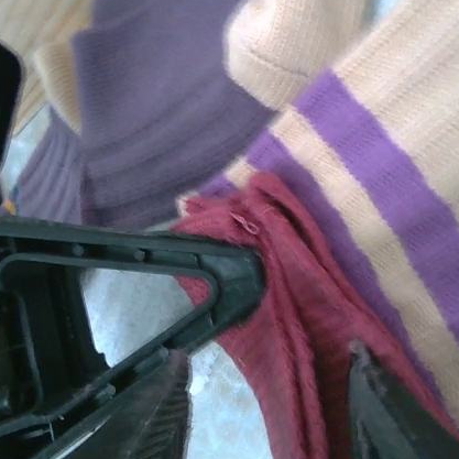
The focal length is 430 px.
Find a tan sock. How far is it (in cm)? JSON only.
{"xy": [306, 8], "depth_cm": 9.6}
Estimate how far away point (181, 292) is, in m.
0.16
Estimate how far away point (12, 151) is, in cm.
32.6
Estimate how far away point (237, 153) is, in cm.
12.6
